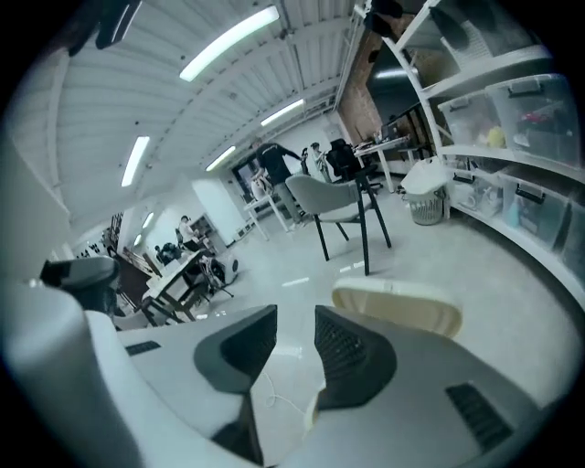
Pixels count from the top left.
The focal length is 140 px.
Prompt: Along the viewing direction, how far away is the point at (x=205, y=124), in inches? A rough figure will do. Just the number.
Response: 89

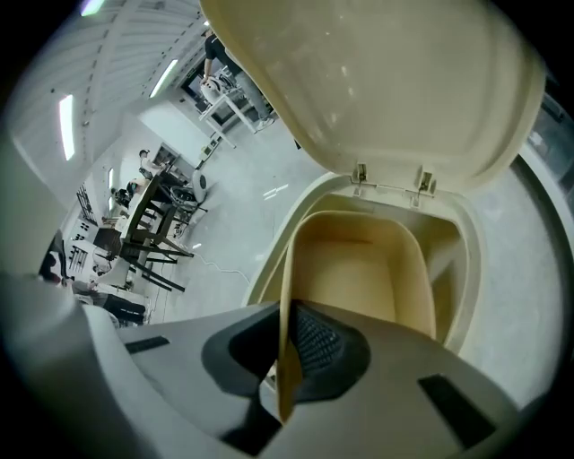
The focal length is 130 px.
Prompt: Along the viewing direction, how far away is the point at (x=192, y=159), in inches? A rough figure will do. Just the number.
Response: 125

